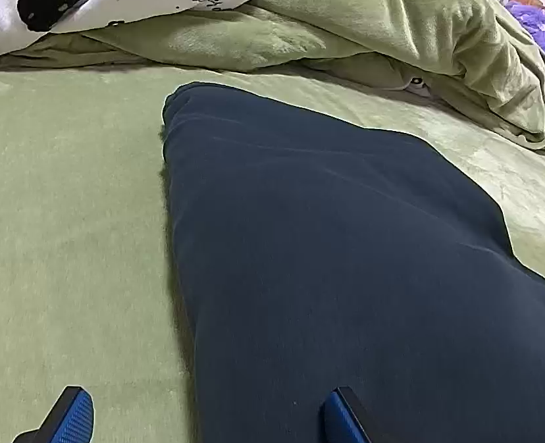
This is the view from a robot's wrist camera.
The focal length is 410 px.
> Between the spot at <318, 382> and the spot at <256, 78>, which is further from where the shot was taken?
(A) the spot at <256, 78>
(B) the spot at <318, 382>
A
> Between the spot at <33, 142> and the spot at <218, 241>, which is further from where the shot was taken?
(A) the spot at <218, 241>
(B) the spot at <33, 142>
B
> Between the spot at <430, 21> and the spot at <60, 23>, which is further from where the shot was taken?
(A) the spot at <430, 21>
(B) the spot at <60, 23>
A
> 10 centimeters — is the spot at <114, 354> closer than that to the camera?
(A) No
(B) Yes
A
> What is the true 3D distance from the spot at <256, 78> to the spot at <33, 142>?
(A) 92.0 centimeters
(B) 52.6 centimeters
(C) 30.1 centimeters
C
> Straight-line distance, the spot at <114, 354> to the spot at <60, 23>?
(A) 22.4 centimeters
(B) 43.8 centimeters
B
